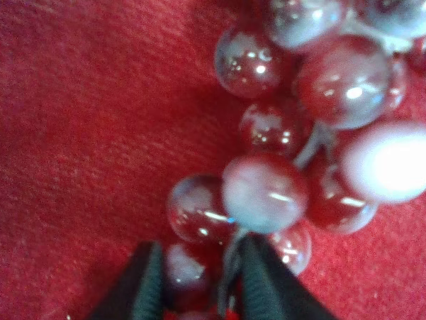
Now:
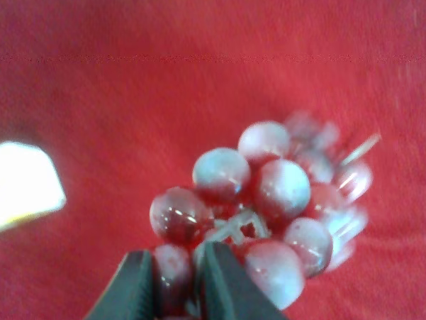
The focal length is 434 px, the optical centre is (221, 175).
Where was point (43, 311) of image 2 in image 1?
out of view
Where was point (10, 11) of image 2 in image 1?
out of view
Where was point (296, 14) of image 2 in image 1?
out of view
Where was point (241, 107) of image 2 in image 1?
out of view
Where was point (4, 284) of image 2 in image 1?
out of view
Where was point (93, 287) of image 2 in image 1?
out of view
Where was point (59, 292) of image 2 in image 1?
out of view
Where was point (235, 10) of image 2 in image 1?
out of view
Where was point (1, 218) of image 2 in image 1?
out of view
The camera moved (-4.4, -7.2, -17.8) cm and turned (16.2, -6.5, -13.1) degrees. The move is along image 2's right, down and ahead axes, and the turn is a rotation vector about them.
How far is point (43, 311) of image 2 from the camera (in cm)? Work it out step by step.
Same point in image 1: out of view, so can't triangulate
Depth ≈ 32.4 cm
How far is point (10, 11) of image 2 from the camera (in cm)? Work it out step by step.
Same point in image 1: out of view, so can't triangulate
Depth ≈ 32.8 cm
